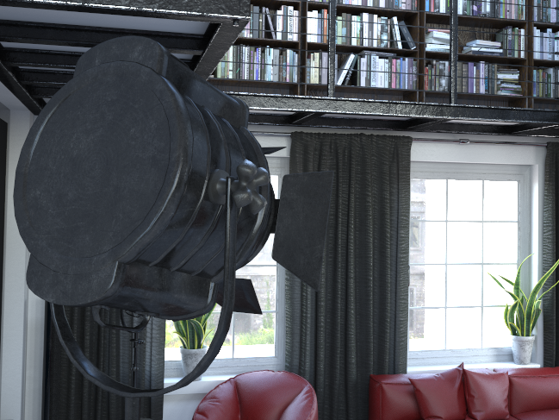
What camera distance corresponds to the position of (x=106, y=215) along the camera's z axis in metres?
1.03

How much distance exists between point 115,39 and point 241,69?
167 inches

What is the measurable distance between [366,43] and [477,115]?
40.9 inches

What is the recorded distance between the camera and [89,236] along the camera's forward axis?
103 cm

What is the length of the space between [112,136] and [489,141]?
17.0 feet

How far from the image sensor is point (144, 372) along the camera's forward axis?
5302 mm

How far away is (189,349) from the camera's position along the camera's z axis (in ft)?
17.8

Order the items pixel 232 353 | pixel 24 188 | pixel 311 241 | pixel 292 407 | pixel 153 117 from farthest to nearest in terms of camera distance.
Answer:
pixel 232 353
pixel 292 407
pixel 311 241
pixel 24 188
pixel 153 117

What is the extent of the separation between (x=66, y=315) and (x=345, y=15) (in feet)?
9.29

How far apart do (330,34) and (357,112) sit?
20.4 inches

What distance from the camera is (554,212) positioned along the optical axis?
19.5 feet

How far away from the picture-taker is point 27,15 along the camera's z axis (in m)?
2.71

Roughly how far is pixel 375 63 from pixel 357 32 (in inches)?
10.2

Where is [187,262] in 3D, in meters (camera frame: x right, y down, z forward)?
(-0.13, 0.07, 1.09)

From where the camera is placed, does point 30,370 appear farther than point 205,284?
Yes

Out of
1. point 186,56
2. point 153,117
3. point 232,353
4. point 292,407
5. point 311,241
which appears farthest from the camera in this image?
point 232,353

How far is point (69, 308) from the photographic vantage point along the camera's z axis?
5.26m

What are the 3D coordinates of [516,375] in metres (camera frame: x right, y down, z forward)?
(1.76, 1.23, 5.63)

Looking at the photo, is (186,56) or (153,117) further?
(186,56)

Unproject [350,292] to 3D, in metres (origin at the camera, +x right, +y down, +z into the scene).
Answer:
(0.52, 0.60, 5.60)

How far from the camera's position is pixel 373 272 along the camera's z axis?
18.6 ft

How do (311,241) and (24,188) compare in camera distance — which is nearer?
(24,188)

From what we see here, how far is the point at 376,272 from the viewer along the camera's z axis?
5677 mm
